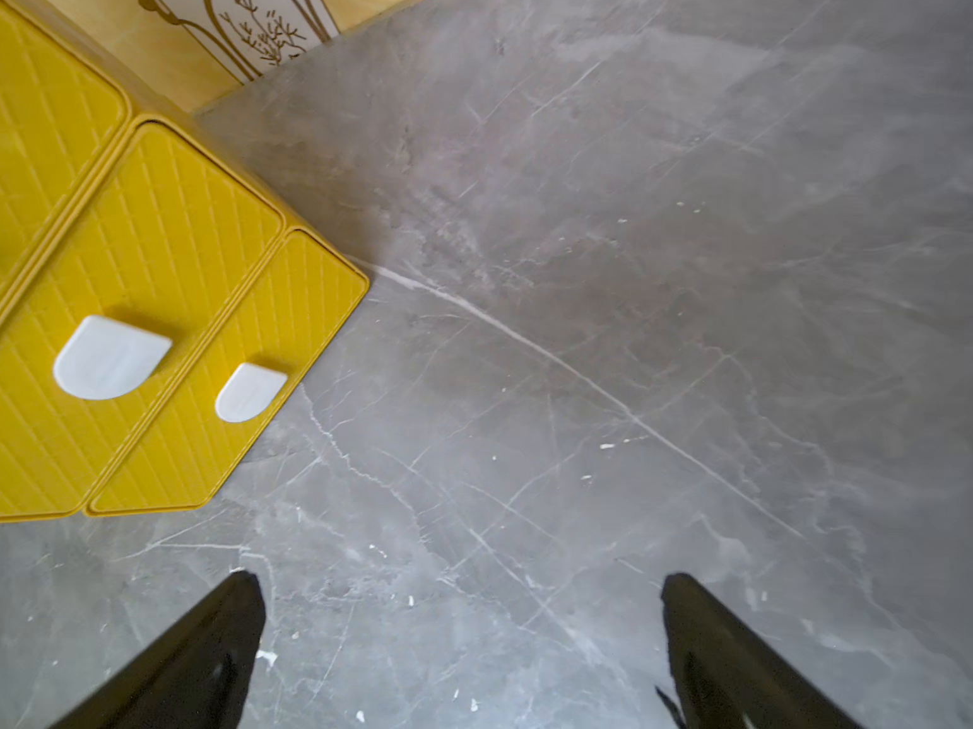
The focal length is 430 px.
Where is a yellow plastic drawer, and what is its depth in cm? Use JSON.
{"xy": [302, 299], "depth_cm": 24.5}
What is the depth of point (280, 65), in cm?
41.7
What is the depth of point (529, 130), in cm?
26.9
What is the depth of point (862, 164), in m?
0.20
